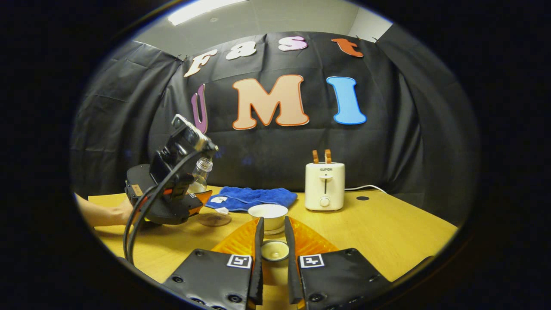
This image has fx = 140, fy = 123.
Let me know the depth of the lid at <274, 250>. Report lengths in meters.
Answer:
0.096 m.
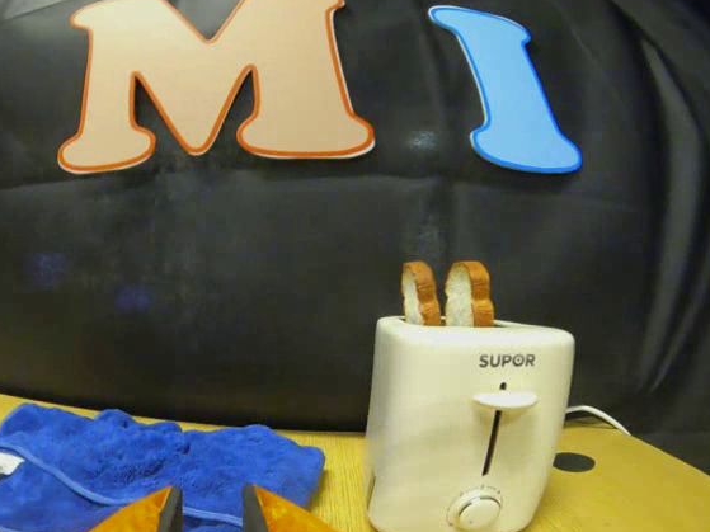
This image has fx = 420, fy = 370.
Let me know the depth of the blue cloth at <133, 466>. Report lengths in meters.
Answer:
0.243 m.
